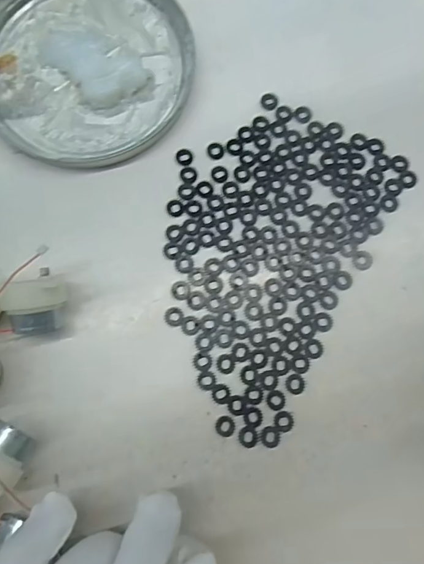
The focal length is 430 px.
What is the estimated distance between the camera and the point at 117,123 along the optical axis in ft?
0.841

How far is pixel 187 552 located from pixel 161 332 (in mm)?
102

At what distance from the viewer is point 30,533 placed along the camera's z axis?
0.179m

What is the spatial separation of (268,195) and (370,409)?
0.426ft

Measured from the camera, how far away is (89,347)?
0.766ft

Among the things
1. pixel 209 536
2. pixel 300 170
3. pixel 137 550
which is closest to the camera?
pixel 137 550

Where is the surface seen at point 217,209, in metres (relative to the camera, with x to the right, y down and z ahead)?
(0.003, -0.042, 0.247)

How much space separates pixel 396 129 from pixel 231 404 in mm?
186

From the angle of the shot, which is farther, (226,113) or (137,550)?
(226,113)

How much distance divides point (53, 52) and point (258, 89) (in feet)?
0.420

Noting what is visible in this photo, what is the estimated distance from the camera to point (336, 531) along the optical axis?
0.217m

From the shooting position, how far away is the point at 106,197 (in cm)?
24.9

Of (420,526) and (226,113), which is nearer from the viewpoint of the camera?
(420,526)

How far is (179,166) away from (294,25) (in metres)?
0.117

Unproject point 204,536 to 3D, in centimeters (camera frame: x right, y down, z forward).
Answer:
(-0.4, 12.6, 21.4)

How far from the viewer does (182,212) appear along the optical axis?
24.6 cm

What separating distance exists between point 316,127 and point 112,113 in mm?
123

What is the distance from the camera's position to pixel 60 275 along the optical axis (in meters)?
0.238

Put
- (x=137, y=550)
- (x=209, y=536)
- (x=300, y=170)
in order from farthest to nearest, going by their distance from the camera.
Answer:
(x=300, y=170) > (x=209, y=536) > (x=137, y=550)

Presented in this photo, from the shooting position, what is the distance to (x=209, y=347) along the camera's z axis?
23.3 centimetres

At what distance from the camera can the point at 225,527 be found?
21.6 centimetres

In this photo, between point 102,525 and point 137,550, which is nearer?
point 137,550

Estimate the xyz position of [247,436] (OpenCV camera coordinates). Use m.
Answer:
(0.019, 0.081, 0.225)
